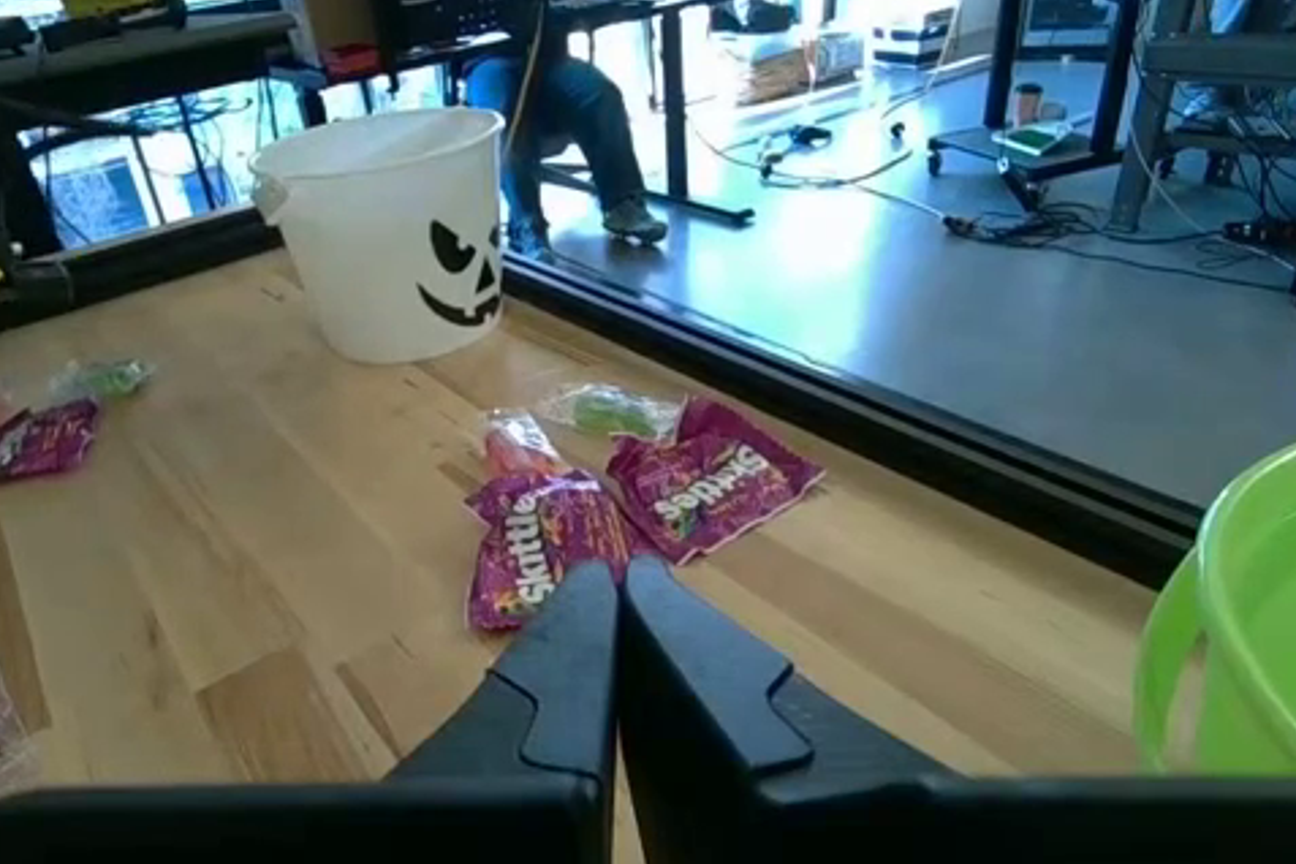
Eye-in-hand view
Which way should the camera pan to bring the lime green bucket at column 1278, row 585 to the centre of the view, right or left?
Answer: right
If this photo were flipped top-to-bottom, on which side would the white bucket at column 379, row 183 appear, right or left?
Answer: left
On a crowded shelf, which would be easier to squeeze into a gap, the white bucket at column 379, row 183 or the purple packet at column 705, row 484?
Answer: the purple packet
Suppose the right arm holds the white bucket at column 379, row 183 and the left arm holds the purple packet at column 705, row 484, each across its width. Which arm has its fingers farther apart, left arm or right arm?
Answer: right arm
